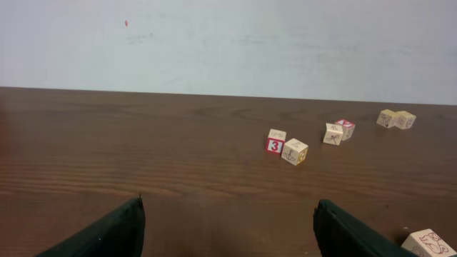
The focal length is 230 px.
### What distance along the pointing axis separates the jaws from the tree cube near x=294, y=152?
around 0.253 meters

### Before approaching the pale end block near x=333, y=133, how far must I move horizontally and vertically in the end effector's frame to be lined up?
right by 0.194 meters and down by 0.125 meters

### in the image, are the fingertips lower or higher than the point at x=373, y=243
higher

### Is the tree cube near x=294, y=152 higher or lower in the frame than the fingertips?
higher

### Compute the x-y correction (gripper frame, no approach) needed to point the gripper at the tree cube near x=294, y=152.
right by 0.106 meters and down by 0.129 meters

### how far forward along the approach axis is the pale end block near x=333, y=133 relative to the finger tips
around 0.315 meters

